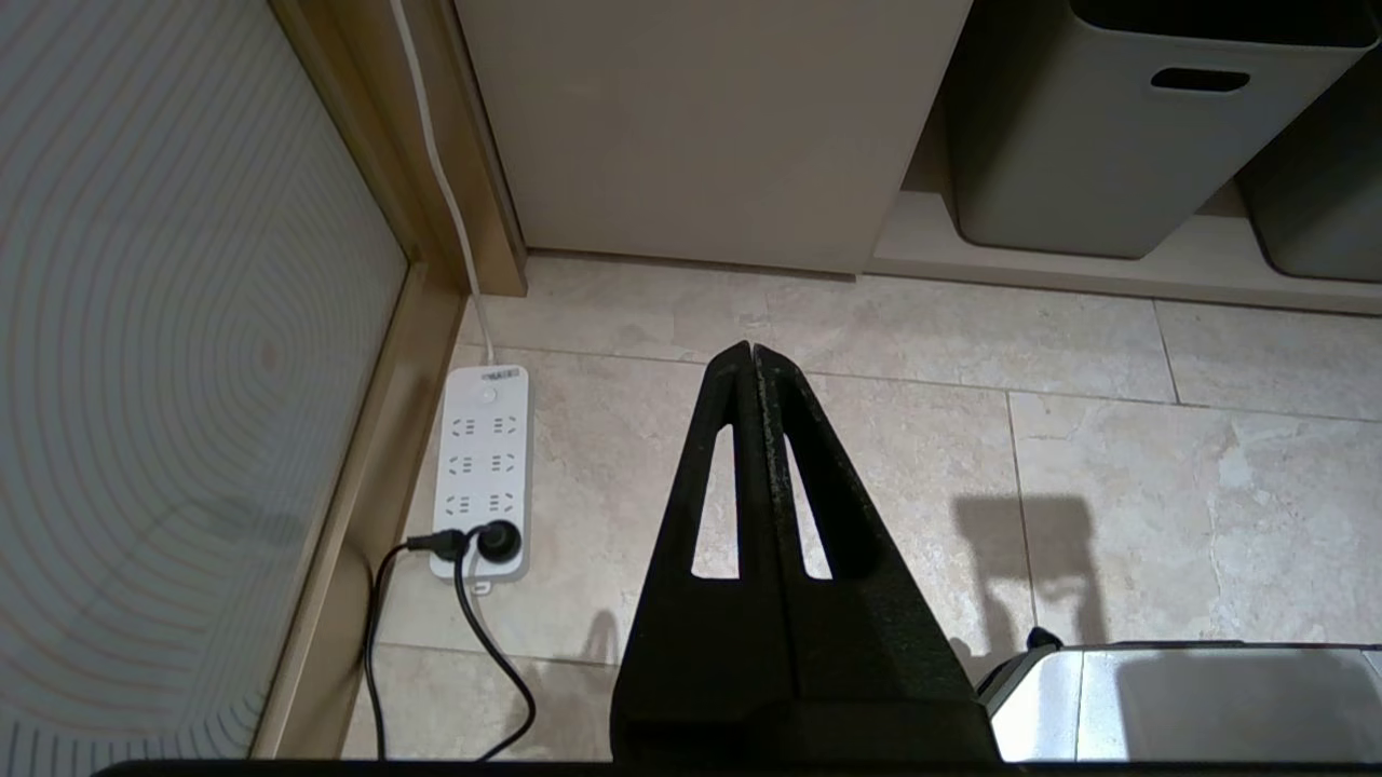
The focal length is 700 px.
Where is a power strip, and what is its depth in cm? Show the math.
Pixel: (487, 403)
Edges: (480, 581), (484, 367)
Size in pixels = √((484 − 480)² + (581 − 367)²) = 214 px
Physical size ≈ 22.5 cm
Distance = focal length × physical size ÷ size in pixels = 700 × 22.5 ÷ 214 = 73.6 cm
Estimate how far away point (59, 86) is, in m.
0.33
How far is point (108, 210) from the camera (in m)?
0.36
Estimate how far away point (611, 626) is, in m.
0.67
